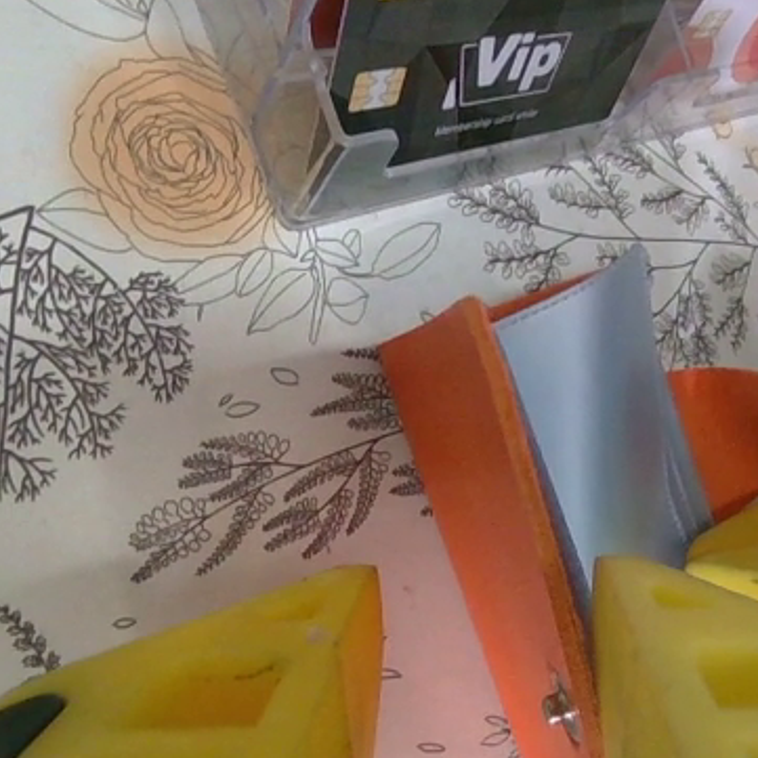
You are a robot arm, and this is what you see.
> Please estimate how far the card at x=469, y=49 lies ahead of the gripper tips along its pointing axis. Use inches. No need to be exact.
4 in
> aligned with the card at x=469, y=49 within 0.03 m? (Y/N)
N
